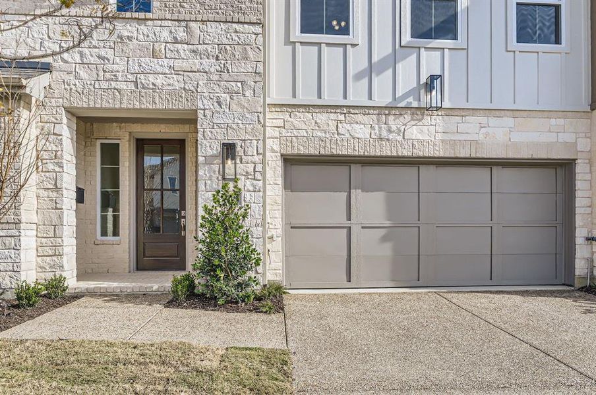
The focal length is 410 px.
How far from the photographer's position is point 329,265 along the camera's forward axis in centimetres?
613

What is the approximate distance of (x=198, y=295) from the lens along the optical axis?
5.27 metres

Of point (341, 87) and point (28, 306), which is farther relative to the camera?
point (341, 87)

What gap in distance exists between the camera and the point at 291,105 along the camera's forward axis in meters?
5.95

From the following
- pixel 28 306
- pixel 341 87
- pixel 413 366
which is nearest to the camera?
pixel 413 366

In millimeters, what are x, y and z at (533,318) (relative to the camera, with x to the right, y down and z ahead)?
(2682, 1384, 4645)

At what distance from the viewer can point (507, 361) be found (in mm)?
3387

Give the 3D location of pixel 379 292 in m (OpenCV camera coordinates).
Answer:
(1.19, 1.39, 5.96)

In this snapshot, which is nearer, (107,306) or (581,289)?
(107,306)

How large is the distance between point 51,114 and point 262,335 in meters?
4.01

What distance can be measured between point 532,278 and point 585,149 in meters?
2.13

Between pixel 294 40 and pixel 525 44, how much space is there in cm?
352

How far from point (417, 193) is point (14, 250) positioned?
18.2 ft

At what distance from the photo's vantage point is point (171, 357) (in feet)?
10.7

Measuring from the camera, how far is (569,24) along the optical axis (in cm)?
629

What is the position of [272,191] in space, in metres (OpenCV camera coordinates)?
(-0.37, -0.09, 5.89)

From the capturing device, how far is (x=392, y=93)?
606 cm

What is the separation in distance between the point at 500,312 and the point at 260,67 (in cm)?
435

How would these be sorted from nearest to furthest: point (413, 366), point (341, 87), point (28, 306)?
point (413, 366), point (28, 306), point (341, 87)

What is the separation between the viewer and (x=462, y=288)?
6234mm

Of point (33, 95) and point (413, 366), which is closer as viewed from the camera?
point (413, 366)

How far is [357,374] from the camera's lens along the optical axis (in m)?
3.14

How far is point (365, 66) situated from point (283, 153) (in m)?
1.78
